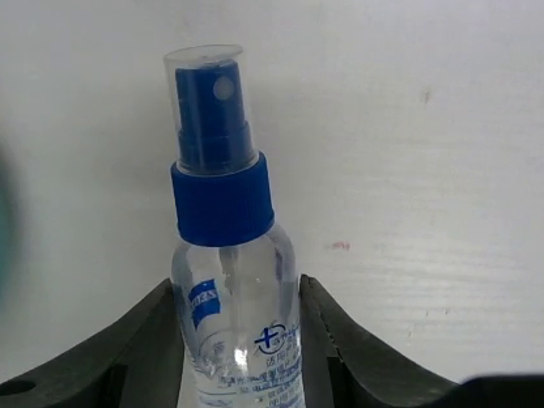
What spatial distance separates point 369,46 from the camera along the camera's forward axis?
169mm

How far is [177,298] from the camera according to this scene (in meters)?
0.13

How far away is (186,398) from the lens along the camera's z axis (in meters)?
0.22

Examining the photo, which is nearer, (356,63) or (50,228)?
(356,63)

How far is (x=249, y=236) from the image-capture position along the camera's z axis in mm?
117

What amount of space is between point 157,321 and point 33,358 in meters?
0.14

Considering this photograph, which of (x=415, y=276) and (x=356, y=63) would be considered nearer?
(x=356, y=63)

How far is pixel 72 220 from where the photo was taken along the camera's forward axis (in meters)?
0.19

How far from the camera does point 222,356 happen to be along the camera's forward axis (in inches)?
4.99

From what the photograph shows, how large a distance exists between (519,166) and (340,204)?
0.06m

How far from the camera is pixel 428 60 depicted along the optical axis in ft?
0.56

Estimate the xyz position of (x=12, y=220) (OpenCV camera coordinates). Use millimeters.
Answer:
(-99, 6, 193)

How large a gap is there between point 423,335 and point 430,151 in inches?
2.91

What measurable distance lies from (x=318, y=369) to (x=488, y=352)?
0.457ft

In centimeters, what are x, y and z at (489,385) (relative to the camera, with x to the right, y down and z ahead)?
(1.4, 1.2, 3.3)

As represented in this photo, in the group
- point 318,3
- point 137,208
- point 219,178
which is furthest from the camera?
point 137,208

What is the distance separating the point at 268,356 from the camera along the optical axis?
0.419 ft

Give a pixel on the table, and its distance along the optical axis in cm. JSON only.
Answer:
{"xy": [467, 101], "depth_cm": 17.4}
